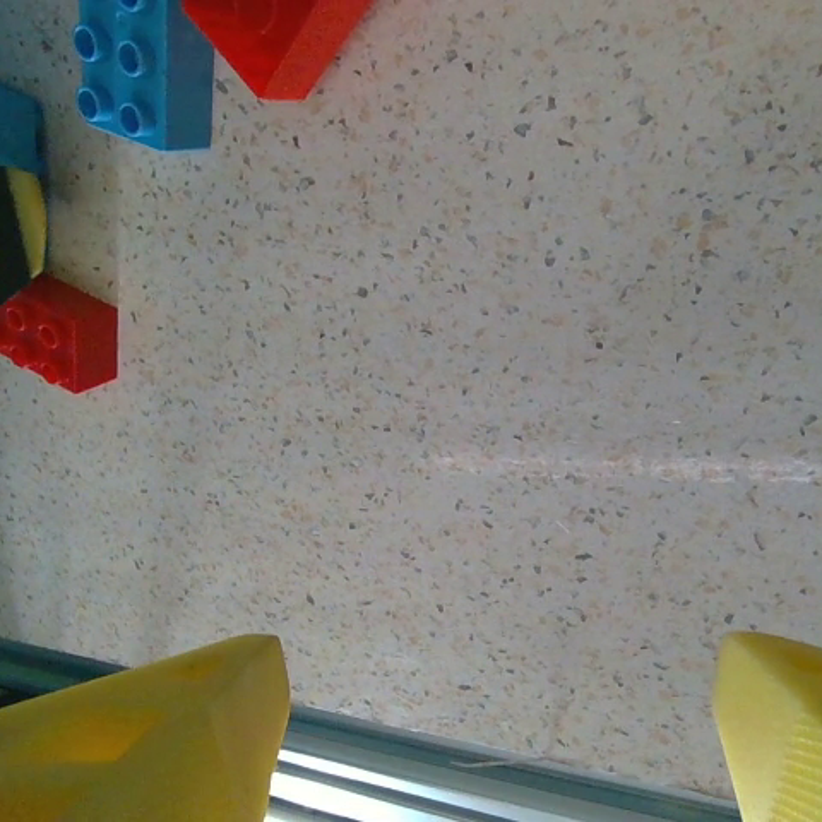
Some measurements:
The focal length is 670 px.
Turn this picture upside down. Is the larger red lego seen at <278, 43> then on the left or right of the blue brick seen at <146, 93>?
Left.

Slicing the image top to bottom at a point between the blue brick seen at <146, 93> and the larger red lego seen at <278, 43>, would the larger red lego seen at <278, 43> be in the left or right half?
Right.

